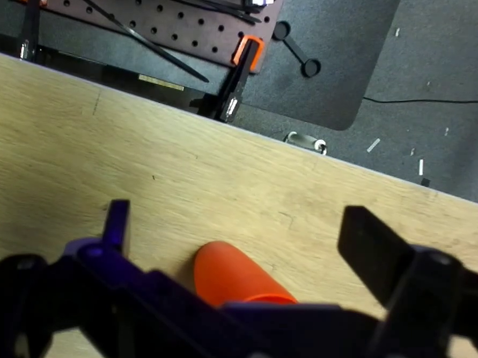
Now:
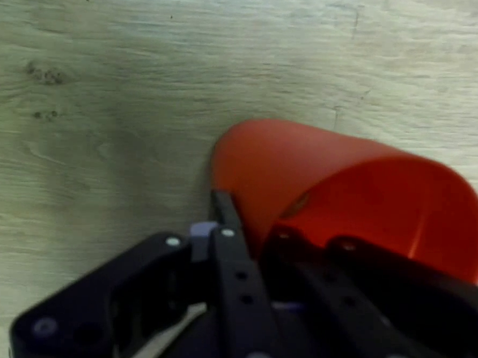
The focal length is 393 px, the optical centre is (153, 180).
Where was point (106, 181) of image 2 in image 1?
hidden
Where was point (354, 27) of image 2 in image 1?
[289, 226]
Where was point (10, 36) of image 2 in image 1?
[99, 186]
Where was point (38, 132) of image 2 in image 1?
hidden
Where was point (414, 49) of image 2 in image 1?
[316, 243]
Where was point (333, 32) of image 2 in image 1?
[279, 226]
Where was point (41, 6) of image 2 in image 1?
[124, 175]
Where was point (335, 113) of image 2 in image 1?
[271, 268]
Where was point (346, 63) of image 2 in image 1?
[282, 243]
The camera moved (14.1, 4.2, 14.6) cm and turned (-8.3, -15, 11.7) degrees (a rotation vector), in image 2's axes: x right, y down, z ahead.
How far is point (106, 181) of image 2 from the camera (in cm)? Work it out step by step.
In image 1: hidden, so can't triangulate
Depth ≈ 29.3 cm
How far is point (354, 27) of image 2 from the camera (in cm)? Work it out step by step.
In image 1: (289, 226)
Lens distortion: small
Without the rotation = (289, 226) rotated by (8.3, 15, -11.7) degrees = (420, 127)
Parallax in y = 127 − 27 = 100 px
Pixels from centre = 127 − 180 = -53 px
Depth = (focal length × move down − pixels from centre × move ahead) / parallax = (393 × 4.2 − (-53) × 14.6) / 100 = (1650.6 − (-773.8)) / 100 = 2424.4 / 100 = 24.2 cm
